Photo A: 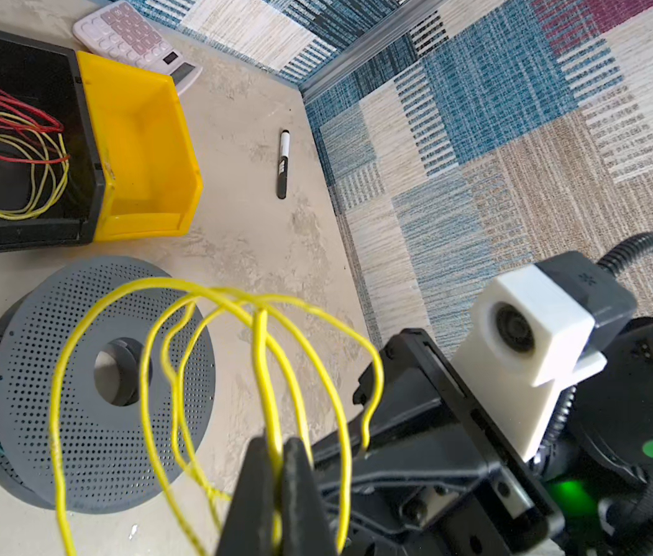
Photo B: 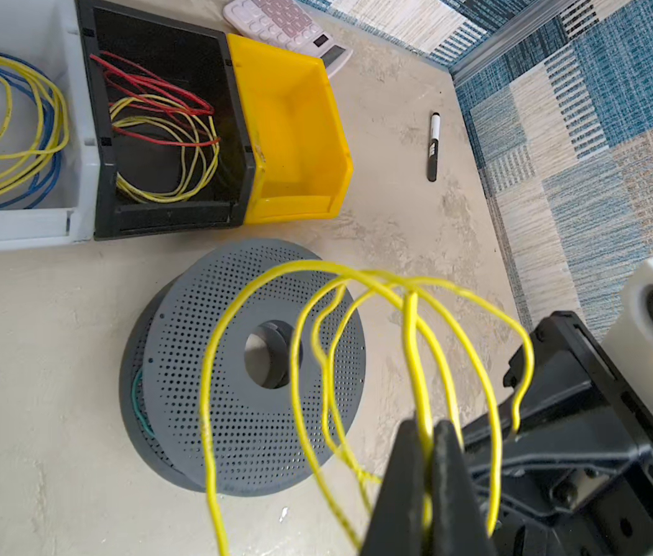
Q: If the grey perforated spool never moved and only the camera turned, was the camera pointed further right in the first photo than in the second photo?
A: yes
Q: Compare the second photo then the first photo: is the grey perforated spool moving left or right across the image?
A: left
